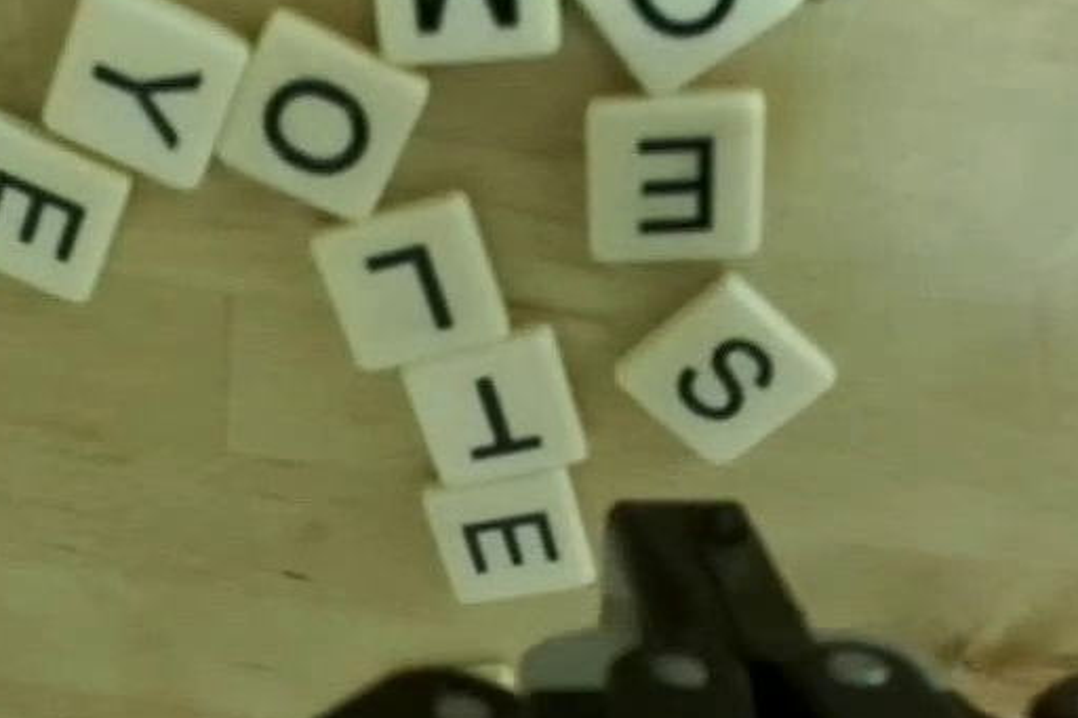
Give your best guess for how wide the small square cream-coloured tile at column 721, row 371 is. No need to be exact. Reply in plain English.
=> Somewhere near 2 cm.
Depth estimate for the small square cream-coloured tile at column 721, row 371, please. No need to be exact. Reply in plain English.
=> Around 18 cm.
